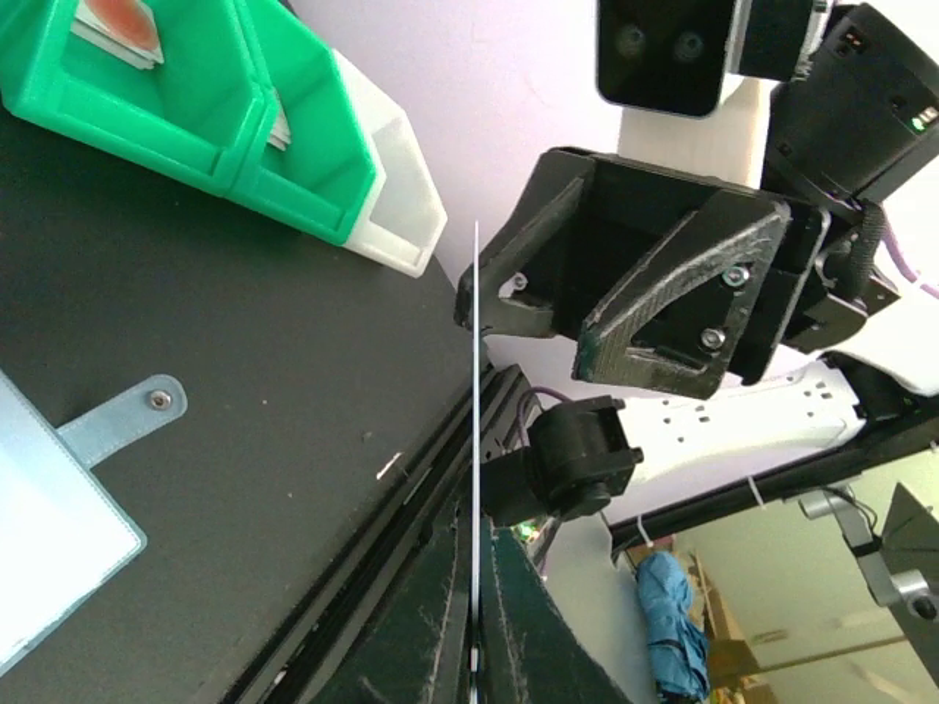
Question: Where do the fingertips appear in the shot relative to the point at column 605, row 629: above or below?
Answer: In the shot, the fingertips are above the point at column 605, row 629.

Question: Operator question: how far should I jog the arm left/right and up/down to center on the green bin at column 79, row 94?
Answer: About 19.7 centimetres left and 6.6 centimetres up.

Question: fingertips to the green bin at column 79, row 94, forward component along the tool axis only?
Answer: Estimated 23.4 centimetres.

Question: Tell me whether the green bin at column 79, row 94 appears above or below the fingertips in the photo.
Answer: The green bin at column 79, row 94 appears above the fingertips in the photo.

